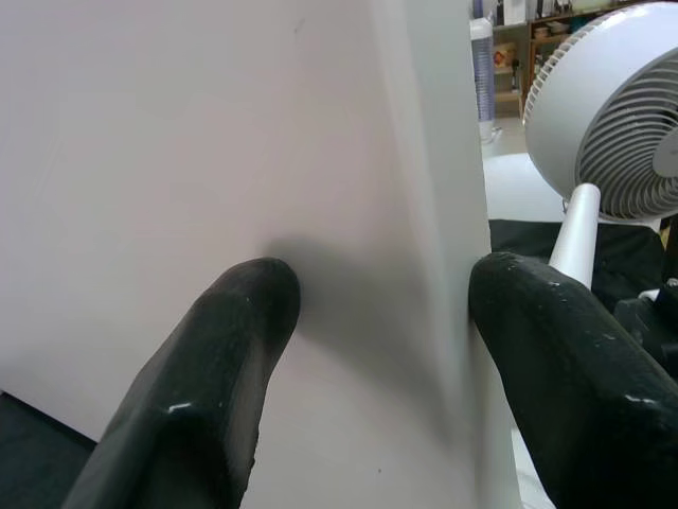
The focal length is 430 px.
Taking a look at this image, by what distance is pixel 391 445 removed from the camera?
0.11 meters

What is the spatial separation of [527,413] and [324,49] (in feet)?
0.24

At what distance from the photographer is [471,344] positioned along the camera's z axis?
0.322ft

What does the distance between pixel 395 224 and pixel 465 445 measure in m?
0.06

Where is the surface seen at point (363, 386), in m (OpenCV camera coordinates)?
(0.005, 0.033, 0.107)

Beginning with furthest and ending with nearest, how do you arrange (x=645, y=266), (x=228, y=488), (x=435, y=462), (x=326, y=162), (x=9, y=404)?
1. (x=645, y=266)
2. (x=9, y=404)
3. (x=435, y=462)
4. (x=326, y=162)
5. (x=228, y=488)

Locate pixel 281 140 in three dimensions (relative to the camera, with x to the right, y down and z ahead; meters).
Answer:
(-0.013, -0.023, 0.087)

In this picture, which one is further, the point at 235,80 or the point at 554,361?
the point at 235,80

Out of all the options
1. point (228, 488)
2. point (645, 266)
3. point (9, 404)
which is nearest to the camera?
point (228, 488)

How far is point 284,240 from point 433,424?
5.5 cm

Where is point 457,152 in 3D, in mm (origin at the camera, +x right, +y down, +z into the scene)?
(23, -20, 86)

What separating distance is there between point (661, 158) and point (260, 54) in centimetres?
54.2

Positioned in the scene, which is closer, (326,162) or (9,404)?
(326,162)

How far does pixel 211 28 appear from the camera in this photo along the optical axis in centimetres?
8.3

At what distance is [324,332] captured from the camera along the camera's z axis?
10.6 cm

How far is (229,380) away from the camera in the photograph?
0.06 meters

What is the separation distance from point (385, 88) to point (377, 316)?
0.05 meters

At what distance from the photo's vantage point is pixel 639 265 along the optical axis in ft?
1.31

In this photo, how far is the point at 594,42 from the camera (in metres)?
0.45

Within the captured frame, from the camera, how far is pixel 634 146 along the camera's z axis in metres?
0.47

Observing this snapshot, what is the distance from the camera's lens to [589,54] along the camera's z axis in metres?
0.45

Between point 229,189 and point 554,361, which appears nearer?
point 554,361
